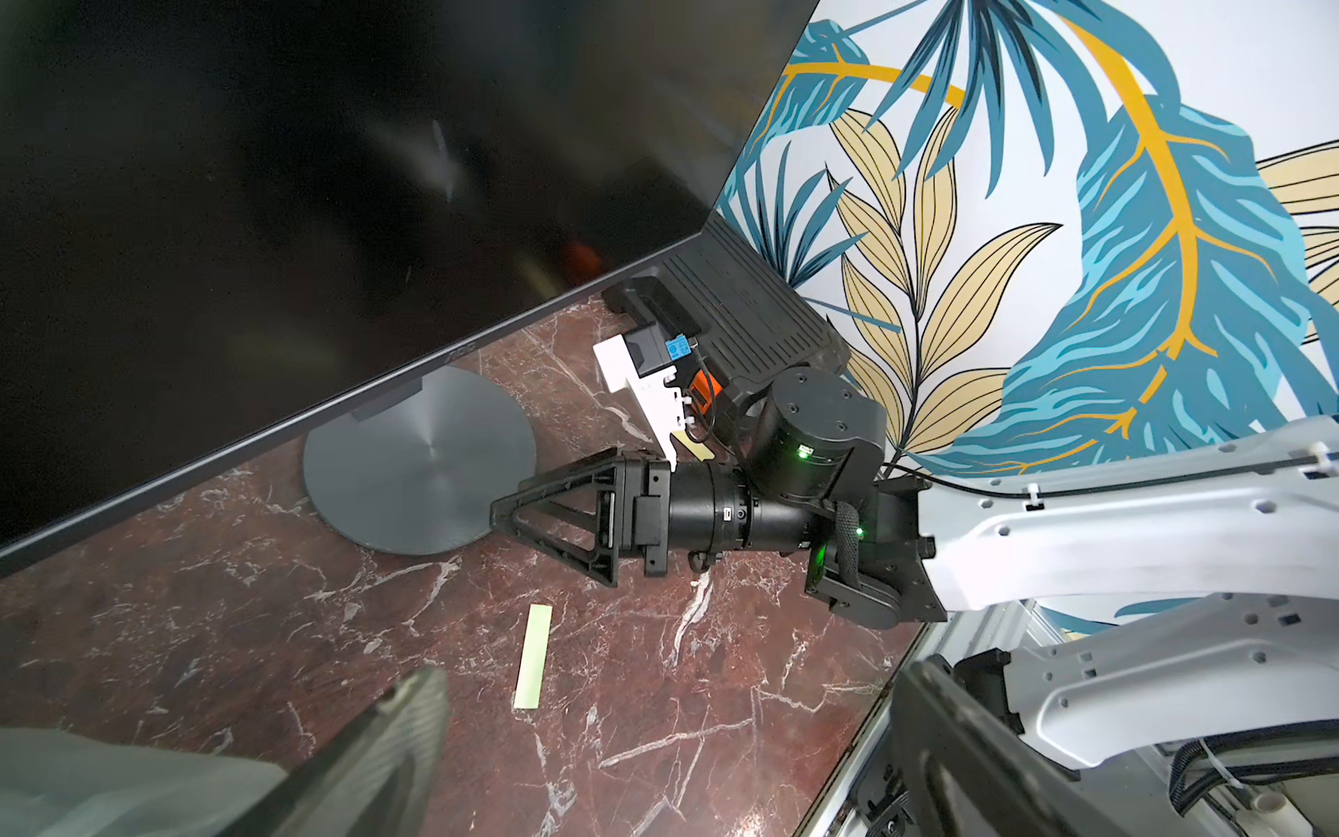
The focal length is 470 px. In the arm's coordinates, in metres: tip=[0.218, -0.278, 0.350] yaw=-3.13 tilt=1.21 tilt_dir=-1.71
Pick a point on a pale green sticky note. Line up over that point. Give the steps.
Pale green sticky note: at (541, 612)
Spot straight below the gripper: (486, 797)
Gap right in the picture: about 0.016 m
Gap up in the picture: about 0.124 m
Picture right, in the arm's axes = (cos(yaw), sin(yaw)) = (cos(-3.13), sin(-3.13)) = (-1.000, -0.012)
Picture up, in the arm's axes = (-sin(yaw), cos(yaw)) = (0.012, -1.000)
Move = gap right * picture right + gap up * picture up = 0.016 * (-1.000, -0.012) + 0.124 * (0.012, -1.000) = (-0.015, -0.124) m
New position = tip + move = (0.218, -0.278) + (-0.015, -0.124) = (0.203, -0.402) m
Length of the move = sqrt((-0.015)^2 + (-0.124)^2) = 0.125 m
Lined up before moving (within 0.02 m)? 0.125 >= 0.02, so no
